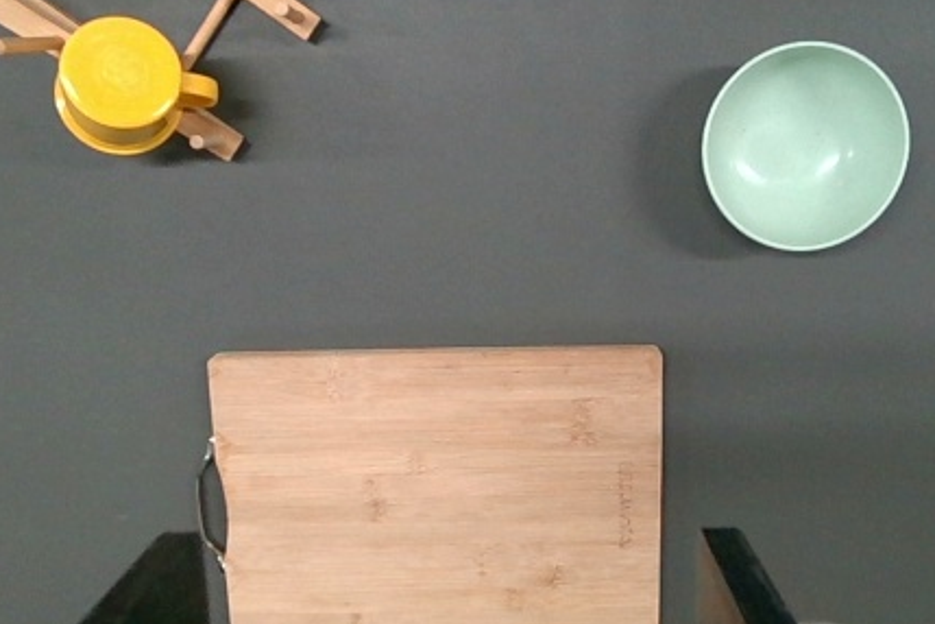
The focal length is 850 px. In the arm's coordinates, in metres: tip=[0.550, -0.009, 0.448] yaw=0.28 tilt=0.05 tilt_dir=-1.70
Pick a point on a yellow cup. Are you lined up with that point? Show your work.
Yellow cup: pixel (125, 90)
Going straight down, the gripper lands at: (506, 266)
Error right in the image ≈ -0.218 m
Error up in the image ≈ 0.122 m
Image right, in the arm's axes = (cos(yaw), sin(yaw)) = (cos(0.28), sin(0.28)) = (0.961, 0.276)
Image up, in the arm's axes = (-sin(yaw), cos(yaw)) = (-0.276, 0.961)
Move = error right · image right + error up · image up = -0.218 · (0.961, 0.276) + 0.122 · (-0.276, 0.961) = (-0.243, 0.057) m
New position = tip + move = (0.550, -0.009) + (-0.243, 0.057) = (0.307, 0.048) m
Distance to move = √((-0.243)² + 0.057²) = 0.250 m
Lined up (within 0.02 m)? 0.250 ≥ 0.02, so no
